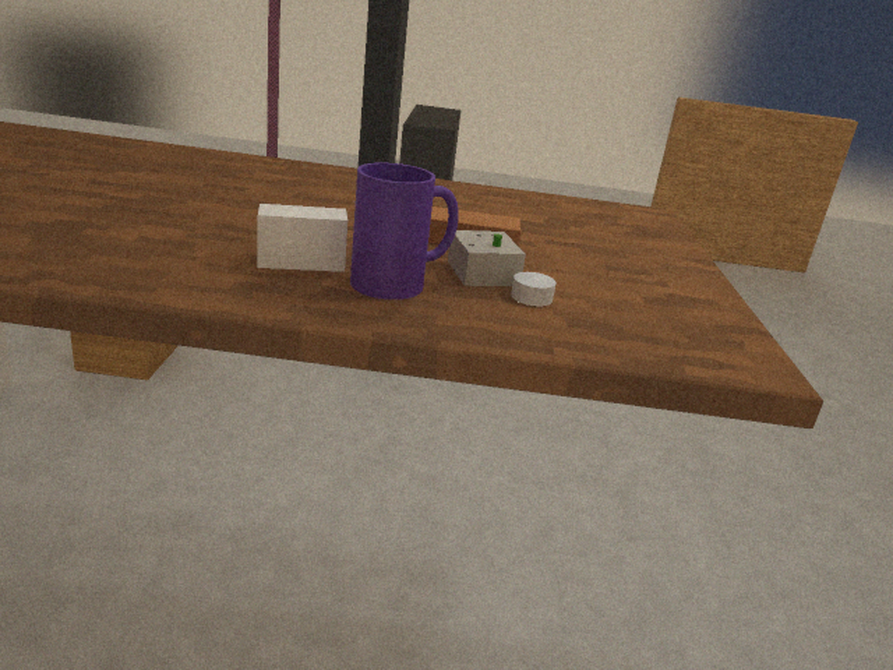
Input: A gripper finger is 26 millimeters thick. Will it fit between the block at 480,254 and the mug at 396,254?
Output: no
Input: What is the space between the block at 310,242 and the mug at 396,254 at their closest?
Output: approx. 13 millimeters
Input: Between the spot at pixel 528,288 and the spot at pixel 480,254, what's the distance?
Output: approx. 59 millimeters
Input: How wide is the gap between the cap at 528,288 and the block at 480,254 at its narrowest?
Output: approx. 8 millimeters
